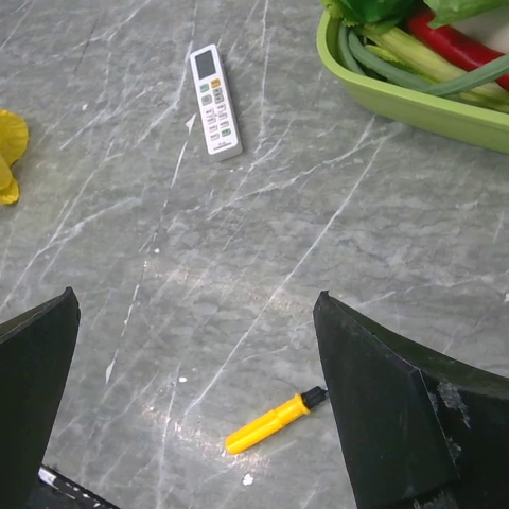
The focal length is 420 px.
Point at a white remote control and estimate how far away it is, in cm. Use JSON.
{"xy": [224, 143], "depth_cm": 45.3}
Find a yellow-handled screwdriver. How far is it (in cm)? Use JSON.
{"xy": [297, 407], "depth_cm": 35.2}
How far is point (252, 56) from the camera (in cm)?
49.6
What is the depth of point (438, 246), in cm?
36.1
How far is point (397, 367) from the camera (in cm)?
8.5
